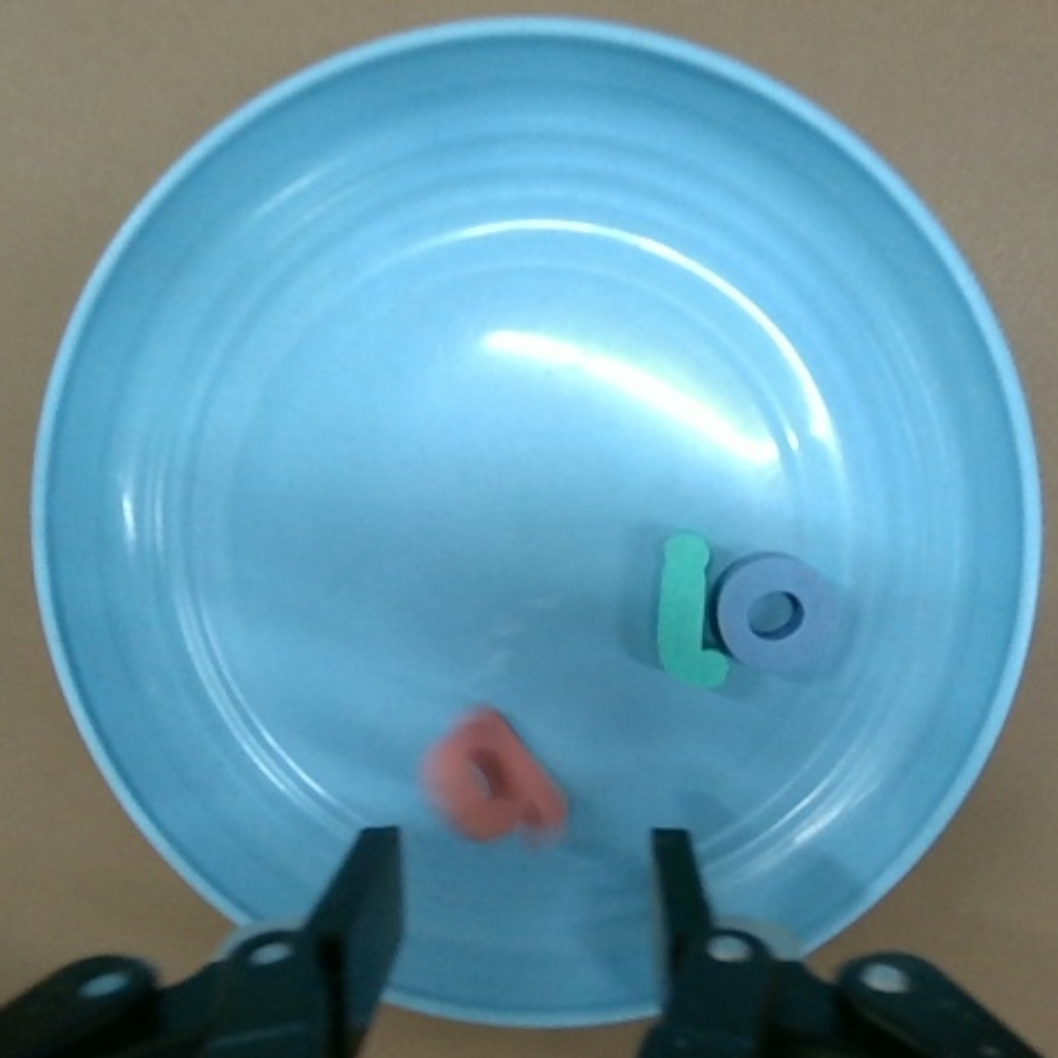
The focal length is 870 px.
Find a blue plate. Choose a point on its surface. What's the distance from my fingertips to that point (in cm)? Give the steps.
Where the fingertips would meet: at (523, 874), depth ≈ 16.4 cm
Blue plate: at (414, 428), depth ≈ 18.6 cm
Ahead = object depth - fingertip depth = 18.6 - 16.4 = 2.2 cm
Right of the fingertips ≈ -2.4 cm
Down from the fingertips ≈ -8.8 cm
Straight-line distance = √(ahead² + right² + down²) = √(2.2² + (-2.4)² + (-8.8)²) = 9.4 cm
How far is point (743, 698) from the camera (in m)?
0.187
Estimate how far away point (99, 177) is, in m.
0.190
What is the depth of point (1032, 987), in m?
0.196
